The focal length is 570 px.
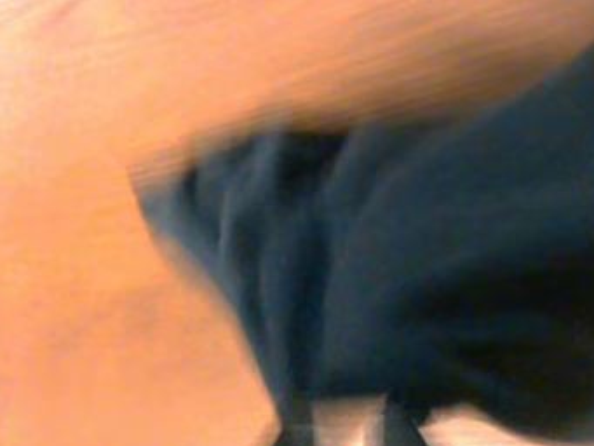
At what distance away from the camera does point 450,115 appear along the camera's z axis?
1.064 ft

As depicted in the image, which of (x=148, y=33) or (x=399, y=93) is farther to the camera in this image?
(x=148, y=33)

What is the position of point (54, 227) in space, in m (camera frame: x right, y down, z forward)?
(-0.186, 0.003, 0.452)

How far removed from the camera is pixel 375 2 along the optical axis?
0.37 metres

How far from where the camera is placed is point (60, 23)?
51.0 centimetres

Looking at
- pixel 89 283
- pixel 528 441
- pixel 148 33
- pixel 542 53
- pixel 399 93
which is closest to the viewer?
pixel 528 441

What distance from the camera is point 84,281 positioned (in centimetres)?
42.5

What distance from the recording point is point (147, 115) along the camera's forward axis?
0.44 metres

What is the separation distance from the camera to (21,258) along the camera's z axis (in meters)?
0.46

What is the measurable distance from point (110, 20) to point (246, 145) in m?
0.20

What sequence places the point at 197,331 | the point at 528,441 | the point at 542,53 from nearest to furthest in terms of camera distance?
1. the point at 528,441
2. the point at 542,53
3. the point at 197,331

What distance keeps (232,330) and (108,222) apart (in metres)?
0.14

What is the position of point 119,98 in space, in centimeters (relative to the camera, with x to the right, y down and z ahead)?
(-13.8, -9.7, 45.4)

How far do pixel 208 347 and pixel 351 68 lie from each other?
0.20m

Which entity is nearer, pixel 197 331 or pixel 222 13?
pixel 197 331

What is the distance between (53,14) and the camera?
20.40 inches

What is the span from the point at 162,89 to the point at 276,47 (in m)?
0.10

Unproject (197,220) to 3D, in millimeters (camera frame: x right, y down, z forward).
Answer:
(-62, -2, 366)

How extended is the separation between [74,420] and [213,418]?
11.3cm

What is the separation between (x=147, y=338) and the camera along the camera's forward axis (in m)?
0.39

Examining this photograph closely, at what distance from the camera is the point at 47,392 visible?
415mm

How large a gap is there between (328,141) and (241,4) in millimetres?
146
